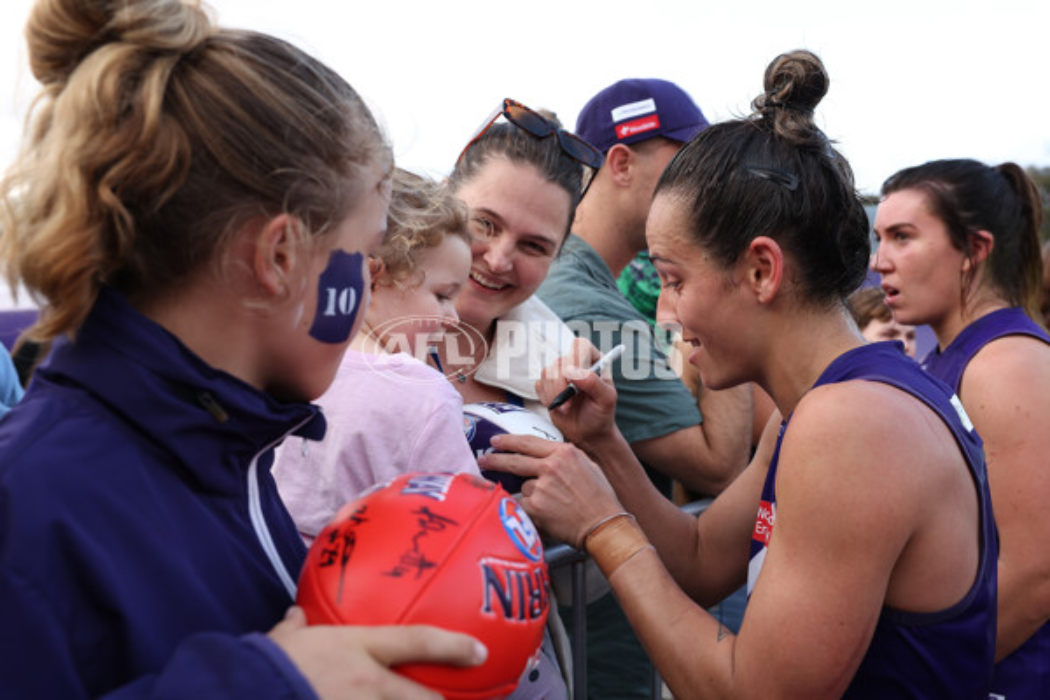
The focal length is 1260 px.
Input: Checking: how far is the navy cap seen at (639,114) from my camera right now?
A) 13.24 metres
B) 6.81 metres
C) 3.51 metres
D) 1.81 metres
Output: D) 1.81 metres
Input: What's the distance to the wristband on arm seen at (615,541) from the camera position?
A) 3.09 metres
B) 1.17 metres
C) 0.72 metres
D) 1.90 metres
Output: B) 1.17 metres
Input: Width of the wristband on arm seen at (615,541) please.
A) 0.05 metres
B) 0.11 metres
Output: A) 0.05 metres
